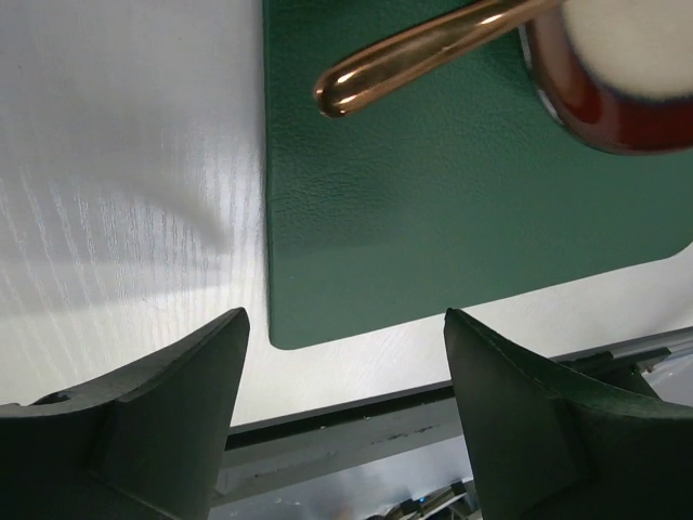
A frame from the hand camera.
How far away from the viewer does the copper-coloured spoon at (423, 48) sit? [m] The estimated depth of the copper-coloured spoon at (423, 48) from the camera is 0.089 m.
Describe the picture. Two dark gripper jaws point toward a white wood-grain surface with a green leather-look mat, a shiny copper-coloured handle and part of a reddish-brown dish with a cream inside.
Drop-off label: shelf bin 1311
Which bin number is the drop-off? Bin 1311
the spot at pixel (41, 242) or the spot at pixel (240, 272) nearer to camera Between the spot at pixel (240, 272) and the spot at pixel (41, 242), the nearer to the camera turns out to be the spot at pixel (41, 242).
how far away is the spot at pixel (27, 343) from the camera in this shot
[m] From the viewpoint of this photo, the spot at pixel (27, 343) is 0.147 m away.
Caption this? Gripper above a green mat
